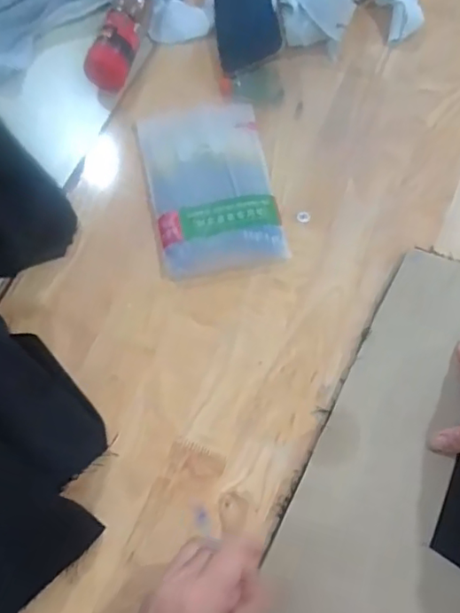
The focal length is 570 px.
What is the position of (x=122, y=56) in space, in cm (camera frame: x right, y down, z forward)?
(-10.7, -25.2, 62.1)

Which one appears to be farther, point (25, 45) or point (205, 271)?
point (25, 45)

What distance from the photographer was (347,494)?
43.4 cm

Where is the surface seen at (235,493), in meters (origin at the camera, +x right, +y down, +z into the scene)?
(0.004, 0.151, 0.452)

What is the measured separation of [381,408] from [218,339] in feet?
0.506

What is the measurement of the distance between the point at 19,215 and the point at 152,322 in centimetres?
14.7

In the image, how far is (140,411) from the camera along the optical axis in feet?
1.598

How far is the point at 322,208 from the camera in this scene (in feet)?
1.817

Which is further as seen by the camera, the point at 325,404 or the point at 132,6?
the point at 132,6

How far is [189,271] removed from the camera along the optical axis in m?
0.529

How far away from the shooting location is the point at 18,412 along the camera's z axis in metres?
0.439

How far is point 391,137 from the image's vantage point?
578mm

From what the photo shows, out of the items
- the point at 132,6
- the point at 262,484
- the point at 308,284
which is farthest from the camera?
the point at 132,6

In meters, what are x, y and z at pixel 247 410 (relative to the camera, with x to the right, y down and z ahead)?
(0.015, 0.088, 0.478)

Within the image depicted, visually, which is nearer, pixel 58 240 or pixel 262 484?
pixel 262 484

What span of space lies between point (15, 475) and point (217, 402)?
0.539 feet

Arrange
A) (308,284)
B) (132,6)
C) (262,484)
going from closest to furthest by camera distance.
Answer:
1. (262,484)
2. (308,284)
3. (132,6)

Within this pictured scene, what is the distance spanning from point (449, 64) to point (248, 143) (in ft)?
0.753

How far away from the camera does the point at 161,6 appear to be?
26.02 inches

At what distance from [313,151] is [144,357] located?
262 millimetres

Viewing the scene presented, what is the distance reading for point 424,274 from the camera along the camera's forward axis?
1.625 ft

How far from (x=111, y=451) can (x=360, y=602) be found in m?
0.231

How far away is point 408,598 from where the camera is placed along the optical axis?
1.298ft
